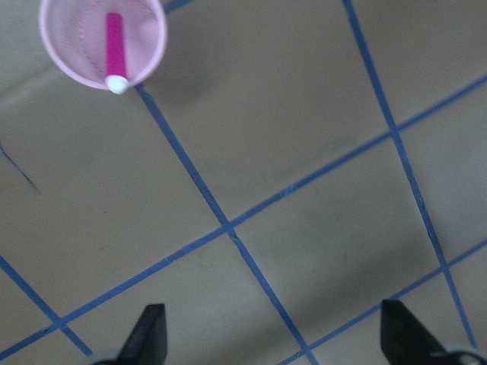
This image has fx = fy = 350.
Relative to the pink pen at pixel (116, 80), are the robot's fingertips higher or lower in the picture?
lower
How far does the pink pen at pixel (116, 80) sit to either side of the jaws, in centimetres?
10.8 cm to the left
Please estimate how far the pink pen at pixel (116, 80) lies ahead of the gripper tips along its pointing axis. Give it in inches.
4.6 in
